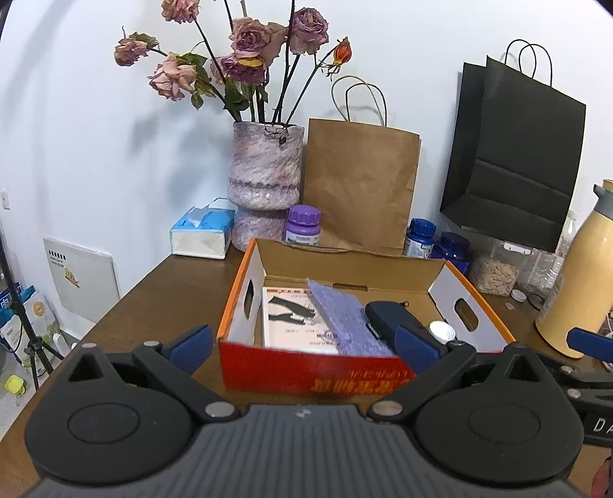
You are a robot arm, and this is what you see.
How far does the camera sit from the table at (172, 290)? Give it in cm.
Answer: 39.0 cm
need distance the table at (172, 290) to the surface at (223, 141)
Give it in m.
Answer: 0.336 m
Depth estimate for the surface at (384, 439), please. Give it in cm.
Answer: 4.8 cm
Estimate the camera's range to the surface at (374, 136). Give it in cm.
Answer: 44.6 cm
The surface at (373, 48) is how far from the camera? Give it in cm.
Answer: 43.1 cm
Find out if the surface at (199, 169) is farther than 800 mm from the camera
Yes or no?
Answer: no
